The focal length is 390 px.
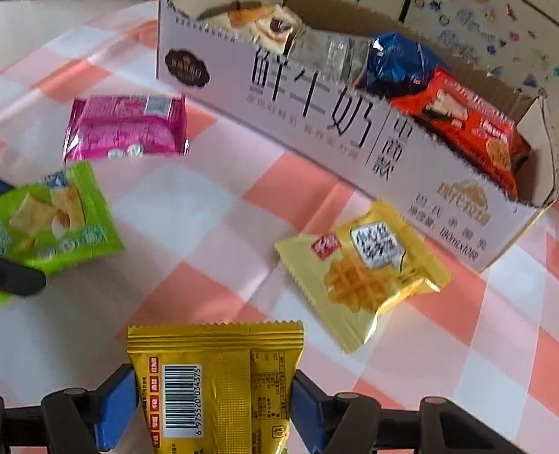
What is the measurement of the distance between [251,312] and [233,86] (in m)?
0.154

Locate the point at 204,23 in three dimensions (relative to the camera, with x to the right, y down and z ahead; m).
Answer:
(-0.043, -0.137, 0.237)

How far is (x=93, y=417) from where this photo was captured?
85mm

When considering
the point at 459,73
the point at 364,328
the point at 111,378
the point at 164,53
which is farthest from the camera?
the point at 459,73

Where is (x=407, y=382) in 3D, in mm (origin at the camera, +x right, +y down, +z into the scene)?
(70, 78, 190)

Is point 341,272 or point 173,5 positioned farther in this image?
point 173,5

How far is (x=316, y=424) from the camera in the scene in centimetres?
9.9

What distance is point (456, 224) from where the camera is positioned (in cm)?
22.8

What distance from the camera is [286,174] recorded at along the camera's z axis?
0.260m

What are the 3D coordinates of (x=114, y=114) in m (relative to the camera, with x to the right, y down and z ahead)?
(-0.107, -0.079, 0.244)

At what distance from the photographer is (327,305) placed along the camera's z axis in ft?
0.648

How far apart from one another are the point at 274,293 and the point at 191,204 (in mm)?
73

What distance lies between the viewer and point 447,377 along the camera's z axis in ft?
0.644

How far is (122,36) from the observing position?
0.341 metres

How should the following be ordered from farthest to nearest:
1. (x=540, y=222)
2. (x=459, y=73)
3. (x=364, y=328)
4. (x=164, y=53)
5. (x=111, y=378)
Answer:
1. (x=459, y=73)
2. (x=540, y=222)
3. (x=164, y=53)
4. (x=364, y=328)
5. (x=111, y=378)

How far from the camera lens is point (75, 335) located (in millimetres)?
171

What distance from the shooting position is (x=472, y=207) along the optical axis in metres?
0.215

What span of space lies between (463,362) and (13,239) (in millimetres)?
254

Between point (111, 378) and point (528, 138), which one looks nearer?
point (111, 378)

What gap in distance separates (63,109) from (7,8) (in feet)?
4.111

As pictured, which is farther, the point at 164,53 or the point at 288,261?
the point at 164,53

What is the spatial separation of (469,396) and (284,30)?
0.909ft

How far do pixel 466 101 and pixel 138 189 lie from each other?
0.224 meters
